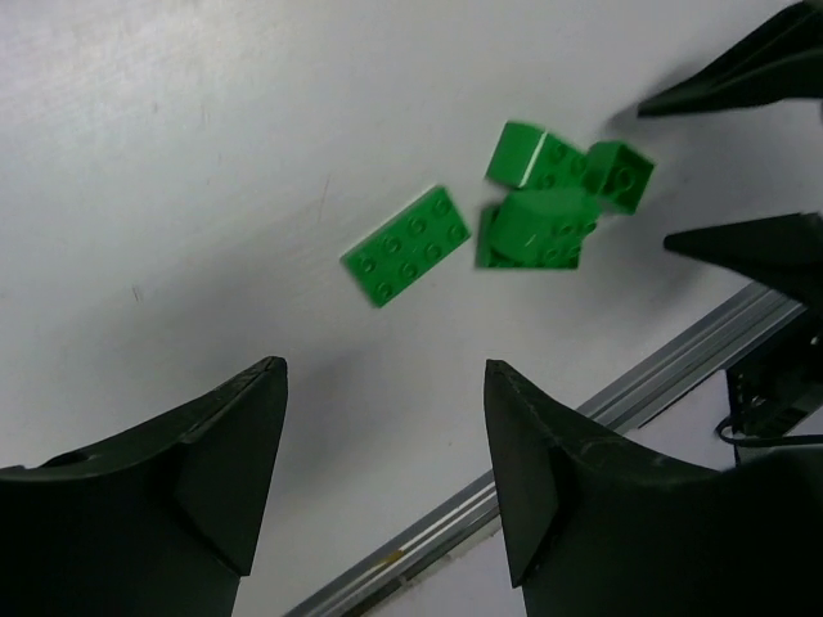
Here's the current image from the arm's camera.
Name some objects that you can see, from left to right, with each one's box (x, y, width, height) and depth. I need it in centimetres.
green toy brick: [341, 186, 130, 121], 25.1 cm
green toy brick: [476, 206, 107, 64], 29.0 cm
green toy brick: [486, 121, 102, 68], 25.8 cm
green toy brick: [487, 188, 114, 78], 24.4 cm
green toy brick: [584, 141, 71, 74], 27.8 cm

